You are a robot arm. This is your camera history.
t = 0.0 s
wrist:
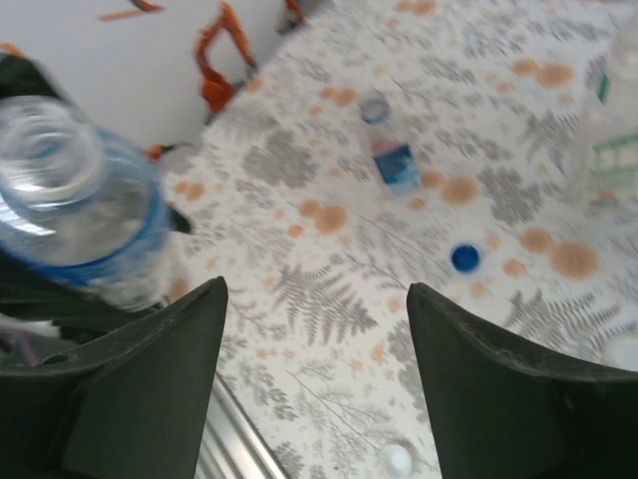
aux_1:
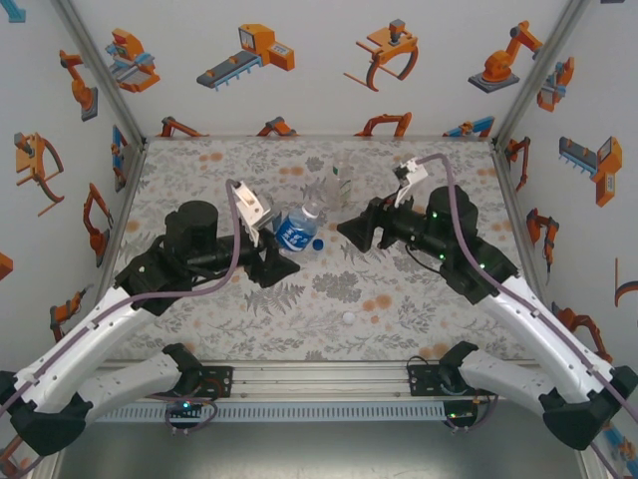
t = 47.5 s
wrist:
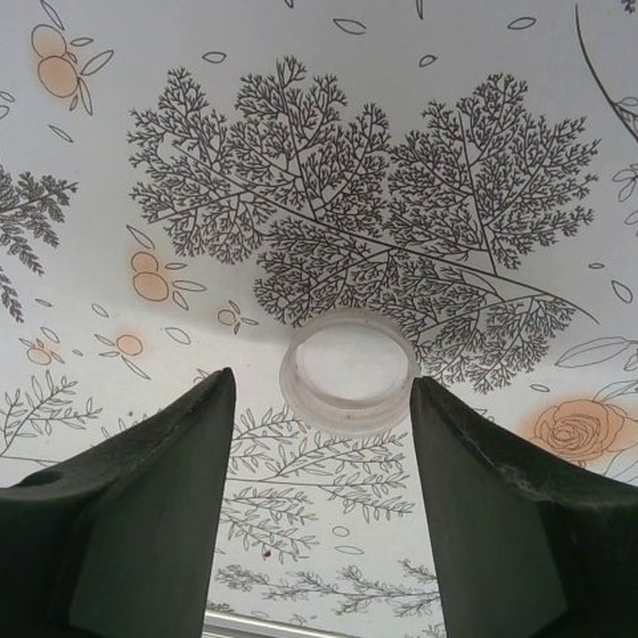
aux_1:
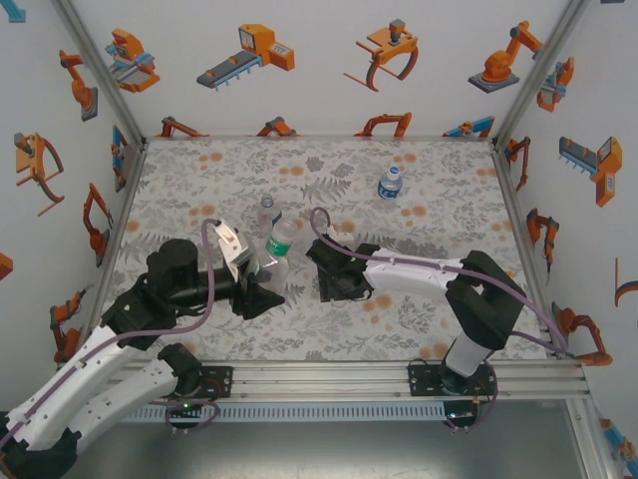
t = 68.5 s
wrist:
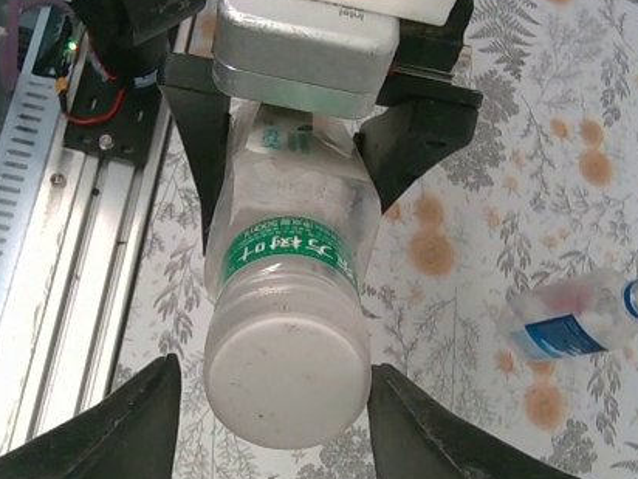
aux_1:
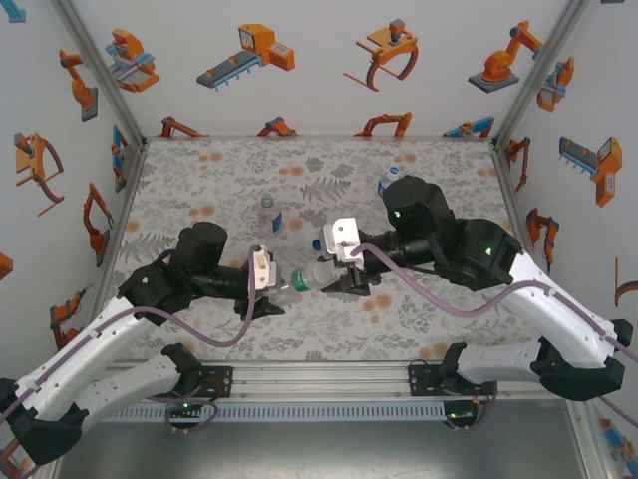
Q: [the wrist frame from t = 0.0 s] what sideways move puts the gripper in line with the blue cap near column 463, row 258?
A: Right 6.4 inches
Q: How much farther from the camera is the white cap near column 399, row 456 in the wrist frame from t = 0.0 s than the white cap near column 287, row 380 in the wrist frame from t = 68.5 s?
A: 9.9 inches
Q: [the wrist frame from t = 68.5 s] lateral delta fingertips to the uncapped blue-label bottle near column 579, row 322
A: Right 8.9 inches
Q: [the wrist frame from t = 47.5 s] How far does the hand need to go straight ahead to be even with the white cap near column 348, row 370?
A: 0.5 inches
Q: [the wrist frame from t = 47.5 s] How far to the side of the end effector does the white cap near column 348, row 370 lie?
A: Right 0.3 inches
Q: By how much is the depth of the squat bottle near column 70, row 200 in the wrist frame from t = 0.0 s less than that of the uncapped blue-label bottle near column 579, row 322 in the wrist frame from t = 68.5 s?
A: 12.5 inches
